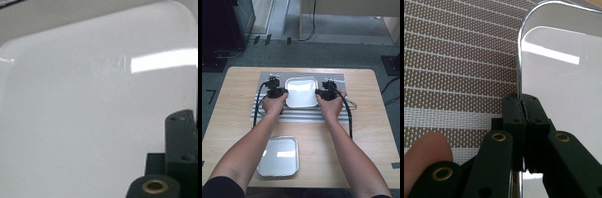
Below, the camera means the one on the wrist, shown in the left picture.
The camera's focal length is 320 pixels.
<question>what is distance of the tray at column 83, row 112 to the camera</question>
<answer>15.0 centimetres.</answer>
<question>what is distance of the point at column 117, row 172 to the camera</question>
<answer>11.7 centimetres.</answer>
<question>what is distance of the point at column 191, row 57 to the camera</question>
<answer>12.3 centimetres.</answer>
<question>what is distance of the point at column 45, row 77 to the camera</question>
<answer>18.1 centimetres.</answer>
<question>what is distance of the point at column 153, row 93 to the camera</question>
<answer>12.5 centimetres.</answer>
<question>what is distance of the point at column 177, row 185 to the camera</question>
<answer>6.7 centimetres.</answer>
